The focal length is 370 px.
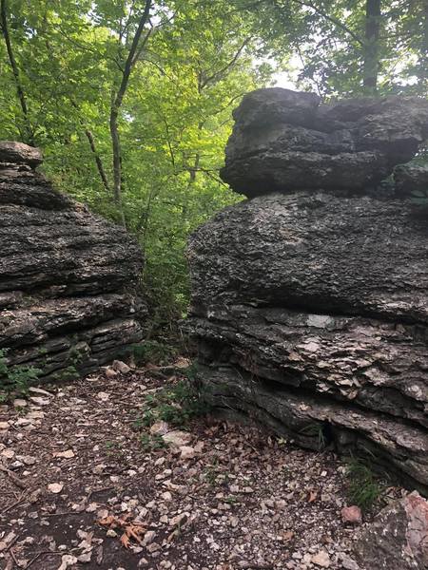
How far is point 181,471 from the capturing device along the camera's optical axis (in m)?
4.32

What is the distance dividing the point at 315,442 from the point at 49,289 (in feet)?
18.4

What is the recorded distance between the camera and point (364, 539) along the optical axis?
3072 millimetres

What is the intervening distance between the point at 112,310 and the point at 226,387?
371cm

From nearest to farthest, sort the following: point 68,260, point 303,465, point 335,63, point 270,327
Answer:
point 303,465, point 270,327, point 68,260, point 335,63

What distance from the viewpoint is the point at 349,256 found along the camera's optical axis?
16.4 feet

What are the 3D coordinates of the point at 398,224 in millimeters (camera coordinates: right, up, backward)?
(2593, 847, -5160)

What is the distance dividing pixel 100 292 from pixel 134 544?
546 cm

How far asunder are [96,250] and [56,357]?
2.46m

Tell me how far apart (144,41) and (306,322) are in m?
9.21

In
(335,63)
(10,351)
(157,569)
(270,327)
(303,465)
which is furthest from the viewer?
(335,63)

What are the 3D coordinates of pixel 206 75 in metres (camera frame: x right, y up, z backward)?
(-0.30, 8.81, -15.47)

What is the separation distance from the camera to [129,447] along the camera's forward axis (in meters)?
4.79

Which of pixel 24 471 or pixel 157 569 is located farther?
pixel 24 471

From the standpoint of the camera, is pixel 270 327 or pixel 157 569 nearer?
pixel 157 569

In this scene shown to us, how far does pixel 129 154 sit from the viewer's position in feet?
37.9

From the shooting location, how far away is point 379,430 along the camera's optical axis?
3717mm

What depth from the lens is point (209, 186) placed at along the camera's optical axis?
42.2 ft

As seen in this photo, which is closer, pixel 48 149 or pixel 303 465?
pixel 303 465

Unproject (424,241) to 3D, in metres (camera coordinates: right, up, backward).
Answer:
(2.82, 0.58, -4.93)

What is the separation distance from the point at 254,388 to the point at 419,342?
213 centimetres

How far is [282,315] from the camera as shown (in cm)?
509

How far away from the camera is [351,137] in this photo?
580cm
